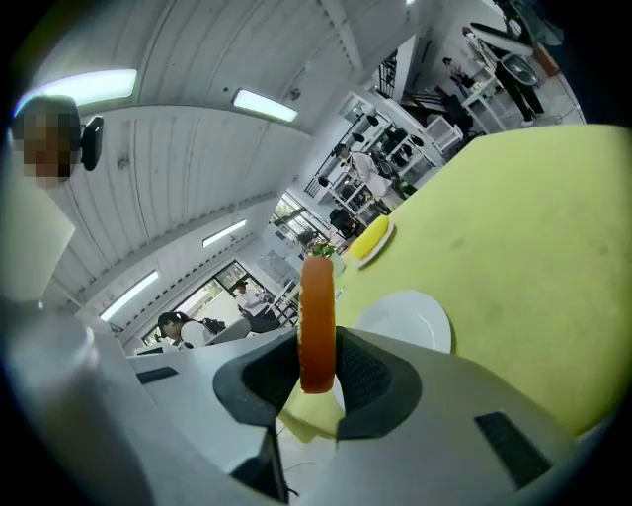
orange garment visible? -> no
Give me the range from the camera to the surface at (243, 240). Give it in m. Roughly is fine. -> 4.7 m
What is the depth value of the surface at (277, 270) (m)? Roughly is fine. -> 4.7 m
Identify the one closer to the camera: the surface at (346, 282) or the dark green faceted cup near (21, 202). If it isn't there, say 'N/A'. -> N/A
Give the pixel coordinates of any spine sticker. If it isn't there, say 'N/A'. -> N/A
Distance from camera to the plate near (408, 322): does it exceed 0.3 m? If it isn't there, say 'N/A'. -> no
